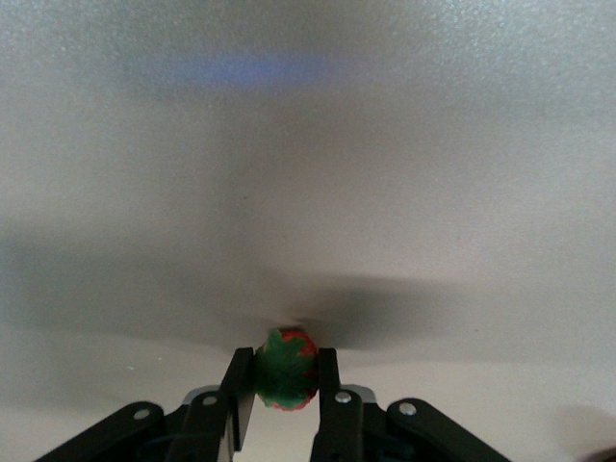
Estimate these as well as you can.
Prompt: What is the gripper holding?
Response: A small rounded green and red object.

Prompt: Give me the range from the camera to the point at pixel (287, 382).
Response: About 0.145 m

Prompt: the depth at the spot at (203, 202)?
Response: About 0.136 m

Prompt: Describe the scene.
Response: A black two-fingered gripper reaches in from the bottom of the view, with a small rounded green and red object between its fingers. Behind it is a plain, pale grey surface with soft shadows and a faint bluish patch of light near the top.

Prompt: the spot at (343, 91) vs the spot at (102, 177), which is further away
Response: The spot at (102, 177)

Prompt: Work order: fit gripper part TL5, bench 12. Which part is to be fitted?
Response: The part to be fitted is TL5.

